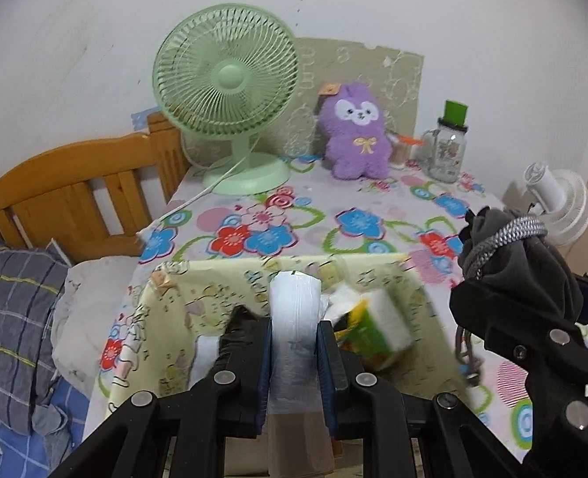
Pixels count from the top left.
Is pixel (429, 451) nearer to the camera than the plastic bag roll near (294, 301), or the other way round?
Closer: pixel (429, 451)
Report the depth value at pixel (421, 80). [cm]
The camera is 53.3 centimeters from pixel (421, 80).
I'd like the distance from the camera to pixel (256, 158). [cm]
Depth: 55.5 centimeters.
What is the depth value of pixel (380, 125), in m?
0.509 meters.
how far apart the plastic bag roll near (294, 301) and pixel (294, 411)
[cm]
Straight line: 4.7 centimeters.
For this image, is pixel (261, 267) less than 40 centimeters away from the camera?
Yes.
